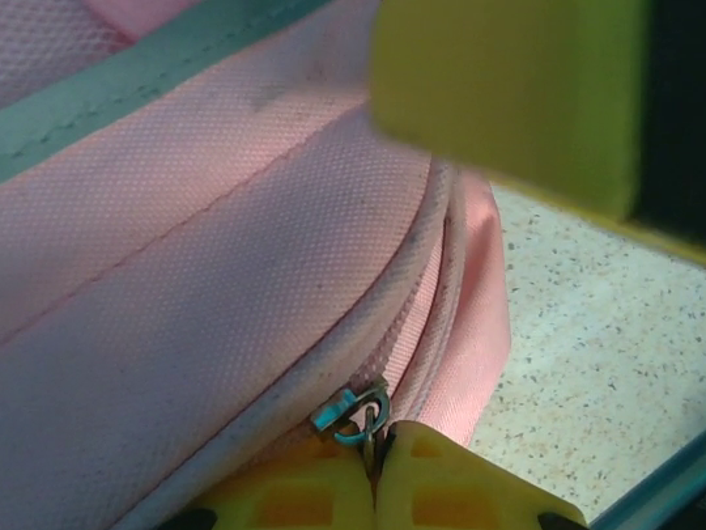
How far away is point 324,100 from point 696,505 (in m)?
0.333

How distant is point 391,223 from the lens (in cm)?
8.7

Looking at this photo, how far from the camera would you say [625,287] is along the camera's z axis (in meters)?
0.279

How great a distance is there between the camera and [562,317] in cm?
26.2

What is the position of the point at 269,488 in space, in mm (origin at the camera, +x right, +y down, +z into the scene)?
(-11, 31, 70)

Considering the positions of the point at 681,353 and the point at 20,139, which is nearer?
the point at 20,139

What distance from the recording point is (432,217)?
0.301 ft

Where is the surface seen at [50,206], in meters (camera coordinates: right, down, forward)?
(-0.046, -0.009, 0.078)

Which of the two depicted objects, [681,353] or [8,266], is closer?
[8,266]

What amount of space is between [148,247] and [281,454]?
39mm

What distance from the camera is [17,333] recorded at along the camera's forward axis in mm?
77

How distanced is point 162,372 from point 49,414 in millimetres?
16

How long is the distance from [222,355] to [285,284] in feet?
0.047

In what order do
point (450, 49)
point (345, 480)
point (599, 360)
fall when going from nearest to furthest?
point (450, 49)
point (345, 480)
point (599, 360)

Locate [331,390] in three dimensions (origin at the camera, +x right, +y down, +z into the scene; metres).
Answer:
(-0.004, 0.021, 0.084)

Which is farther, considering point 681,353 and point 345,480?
point 681,353

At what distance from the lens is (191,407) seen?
7.4cm

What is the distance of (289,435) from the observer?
8.1 centimetres

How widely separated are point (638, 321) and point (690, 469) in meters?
0.097

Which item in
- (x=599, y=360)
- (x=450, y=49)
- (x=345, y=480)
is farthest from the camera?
(x=599, y=360)

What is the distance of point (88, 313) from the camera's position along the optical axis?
7.8cm

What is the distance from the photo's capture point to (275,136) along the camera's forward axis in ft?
0.288

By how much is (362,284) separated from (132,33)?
57 mm
